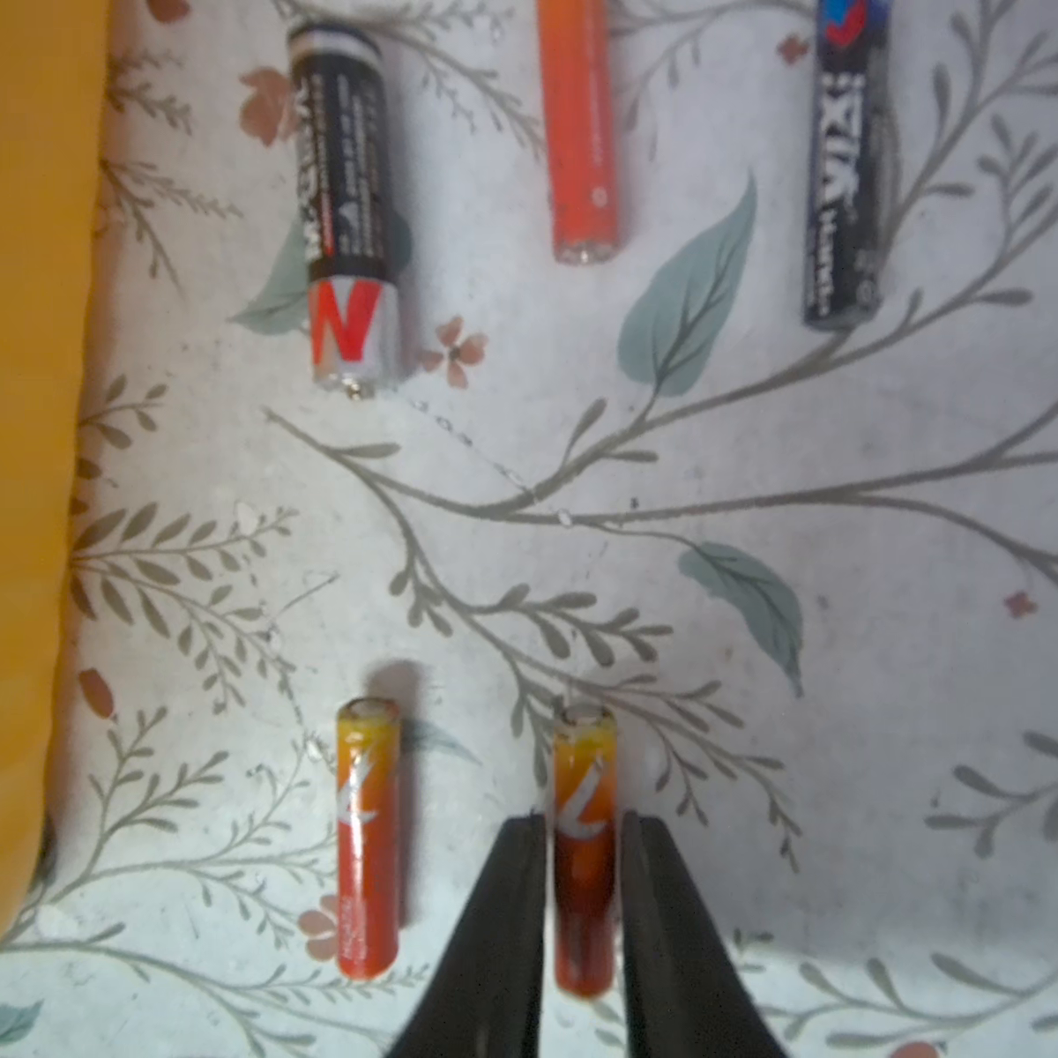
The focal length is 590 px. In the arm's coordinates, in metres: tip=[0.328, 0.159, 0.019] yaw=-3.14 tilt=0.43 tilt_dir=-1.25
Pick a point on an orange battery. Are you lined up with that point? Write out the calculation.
Orange battery: pixel (583, 769)
Spot straight below the gripper: (585, 855)
Error right in the image ~ 0.000 m
Error up in the image ~ 0.016 m
Image right, in the arm's axes = (cos(yaw), sin(yaw)) = (cos(-3.14), sin(-3.14)) = (-1.000, -0.002)
Image up, in the arm's axes = (-sin(yaw), cos(yaw)) = (0.002, -1.000)
Move = error right * image right + error up * image up = 0.000 * (-1.000, -0.002) + 0.016 * (0.002, -1.000) = (0.000, -0.016) m
New position = tip + move = (0.328, 0.159) + (0.000, -0.016) = (0.328, 0.143) m
Distance to move = sqrt(0.000**2 + (-0.016)**2) = 0.016 m
Lined up (within 0.02 m)? 0.016 < 0.02, so yes
